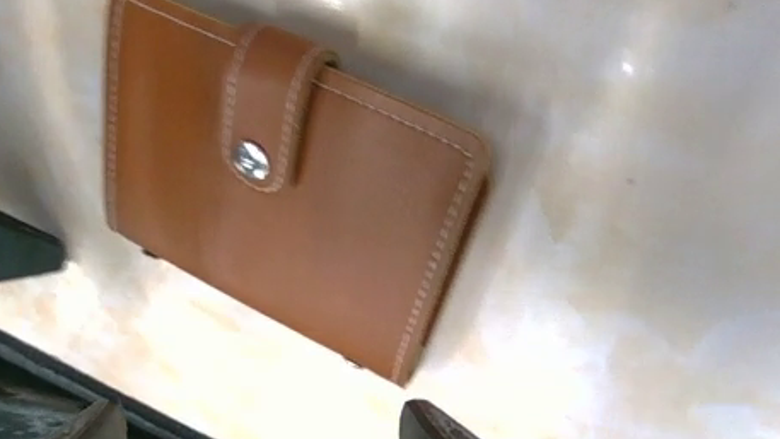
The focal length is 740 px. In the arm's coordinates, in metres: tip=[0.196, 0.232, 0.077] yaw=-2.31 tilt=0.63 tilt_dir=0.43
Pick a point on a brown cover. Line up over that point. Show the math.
Brown cover: at (325, 239)
Going straight down, the gripper lands at: (376, 294)
Offset right in the picture ≈ -0.015 m
Offset up in the picture ≈ 0.011 m
Picture right, in the arm's axes = (cos(yaw), sin(yaw)) = (cos(-2.31), sin(-2.31)) = (-0.674, -0.739)
Picture up, in the arm's axes = (-sin(yaw), cos(yaw)) = (0.739, -0.674)
Move = offset right · picture right + offset up · picture up = -0.015 · (-0.674, -0.739) + 0.011 · (0.739, -0.674) = (0.018, 0.004) m
New position = tip + move = (0.196, 0.232) + (0.018, 0.004) = (0.214, 0.236) m
Length of the move = √(0.018² + 0.004²) = 0.018 m
Lined up before moving (within 0.02 m)? 0.018 < 0.02, so yes
